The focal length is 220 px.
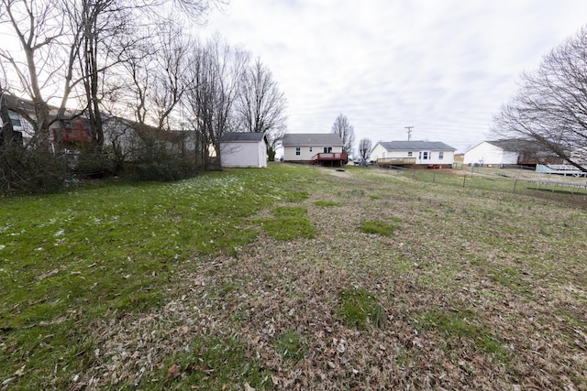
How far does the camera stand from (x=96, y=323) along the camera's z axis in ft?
7.70

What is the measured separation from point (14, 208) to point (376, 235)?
8.99 metres

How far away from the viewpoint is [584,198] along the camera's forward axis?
11836 mm

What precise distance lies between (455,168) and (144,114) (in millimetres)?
39430

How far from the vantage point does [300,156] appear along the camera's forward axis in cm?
3388

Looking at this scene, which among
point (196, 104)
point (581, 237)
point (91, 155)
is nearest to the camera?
point (581, 237)

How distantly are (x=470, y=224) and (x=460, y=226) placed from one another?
0.43 metres

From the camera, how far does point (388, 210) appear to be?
24.3 ft

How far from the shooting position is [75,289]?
278 cm

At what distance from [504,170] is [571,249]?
1386 inches

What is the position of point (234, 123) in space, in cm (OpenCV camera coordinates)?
(-596, -730, 2170)

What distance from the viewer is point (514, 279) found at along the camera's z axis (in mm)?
3475

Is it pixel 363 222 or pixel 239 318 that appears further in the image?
pixel 363 222

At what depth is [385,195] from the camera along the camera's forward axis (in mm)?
10039

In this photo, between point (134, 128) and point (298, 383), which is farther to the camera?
point (134, 128)

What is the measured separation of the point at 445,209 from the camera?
780 cm

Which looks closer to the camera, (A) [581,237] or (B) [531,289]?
(B) [531,289]

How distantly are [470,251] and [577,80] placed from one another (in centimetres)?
1259

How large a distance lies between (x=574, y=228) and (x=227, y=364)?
9.60 meters

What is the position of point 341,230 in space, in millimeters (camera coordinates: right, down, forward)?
(1217, 881, 5449)

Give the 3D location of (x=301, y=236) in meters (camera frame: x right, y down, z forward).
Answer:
(0.18, 0.95, 4.98)

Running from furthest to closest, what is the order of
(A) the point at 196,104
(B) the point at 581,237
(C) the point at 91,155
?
1. (A) the point at 196,104
2. (C) the point at 91,155
3. (B) the point at 581,237

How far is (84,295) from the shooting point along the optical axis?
2.71 metres
